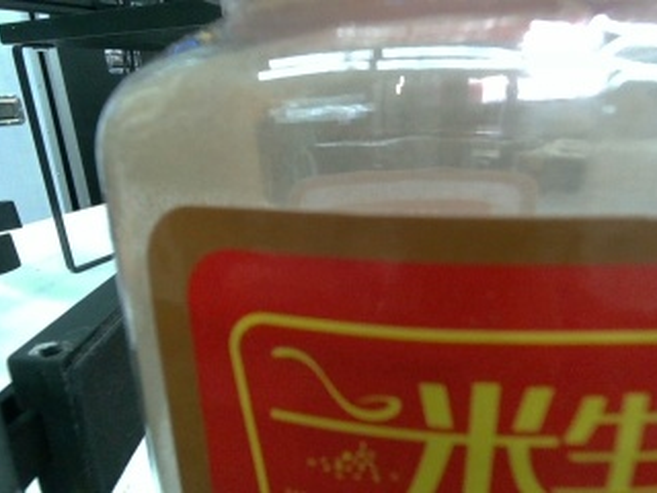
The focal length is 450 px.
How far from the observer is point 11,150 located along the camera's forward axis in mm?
1688

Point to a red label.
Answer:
(487, 378)

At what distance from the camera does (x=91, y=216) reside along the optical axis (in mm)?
619

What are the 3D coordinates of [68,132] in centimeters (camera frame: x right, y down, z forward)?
(-104.7, -46.1, 182.9)

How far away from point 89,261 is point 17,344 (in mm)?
155

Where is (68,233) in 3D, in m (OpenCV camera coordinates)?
(-0.317, -0.016, 0.554)

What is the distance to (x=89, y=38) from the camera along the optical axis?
1.084ft

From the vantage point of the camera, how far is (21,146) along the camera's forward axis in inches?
67.41

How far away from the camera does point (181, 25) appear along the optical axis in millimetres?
277

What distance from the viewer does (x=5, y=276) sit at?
0.435m

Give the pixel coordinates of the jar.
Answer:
[446,255]

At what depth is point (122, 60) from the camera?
191.8 cm

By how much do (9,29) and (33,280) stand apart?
215 millimetres

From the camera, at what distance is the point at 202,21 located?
0.885ft
